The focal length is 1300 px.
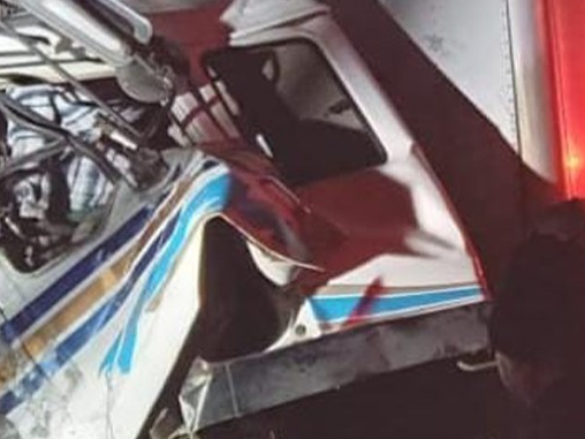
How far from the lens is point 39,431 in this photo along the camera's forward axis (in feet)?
12.0

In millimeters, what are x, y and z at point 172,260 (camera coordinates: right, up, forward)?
(-321, -110, 3487)

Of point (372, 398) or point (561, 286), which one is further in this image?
point (372, 398)

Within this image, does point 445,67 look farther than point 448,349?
Yes

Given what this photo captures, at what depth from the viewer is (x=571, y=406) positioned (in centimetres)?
242

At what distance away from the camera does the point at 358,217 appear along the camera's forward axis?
3784 mm

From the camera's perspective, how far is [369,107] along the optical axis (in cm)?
397

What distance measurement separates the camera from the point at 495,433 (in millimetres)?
4182

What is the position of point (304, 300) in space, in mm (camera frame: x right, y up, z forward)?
(34, -222, 3608)

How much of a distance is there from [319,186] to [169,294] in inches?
25.3

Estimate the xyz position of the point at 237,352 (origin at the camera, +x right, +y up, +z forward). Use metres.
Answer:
(-0.15, -0.37, 3.71)

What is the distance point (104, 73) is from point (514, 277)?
67.2 inches

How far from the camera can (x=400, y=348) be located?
144 inches

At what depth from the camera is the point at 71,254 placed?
374 centimetres

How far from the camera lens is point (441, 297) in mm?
3693

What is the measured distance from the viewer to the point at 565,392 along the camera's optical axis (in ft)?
7.97

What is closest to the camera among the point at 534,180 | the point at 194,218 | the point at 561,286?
the point at 561,286

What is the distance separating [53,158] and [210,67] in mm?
556

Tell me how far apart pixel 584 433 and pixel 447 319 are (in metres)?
1.31

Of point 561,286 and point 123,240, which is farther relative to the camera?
point 123,240

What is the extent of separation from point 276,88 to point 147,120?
489mm

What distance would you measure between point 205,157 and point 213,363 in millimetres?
558

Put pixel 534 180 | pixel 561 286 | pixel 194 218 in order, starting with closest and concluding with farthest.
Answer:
pixel 561 286
pixel 194 218
pixel 534 180
